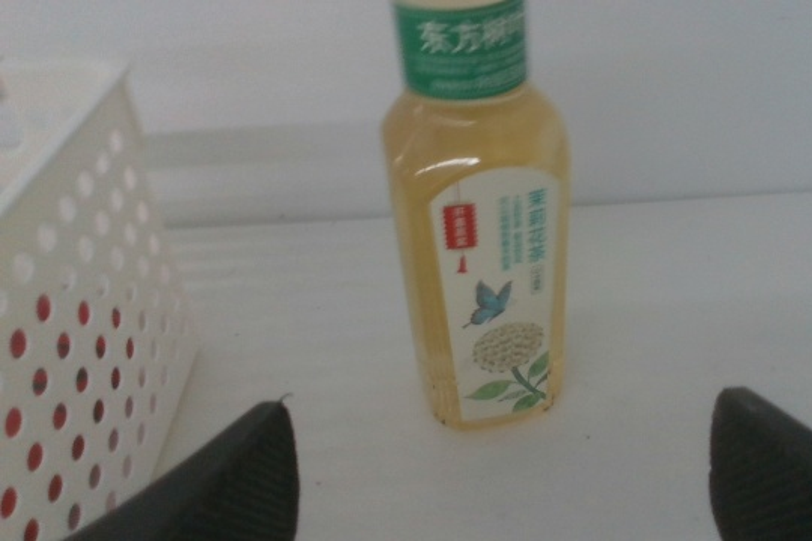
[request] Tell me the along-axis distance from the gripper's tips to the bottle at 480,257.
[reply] 0.116 meters
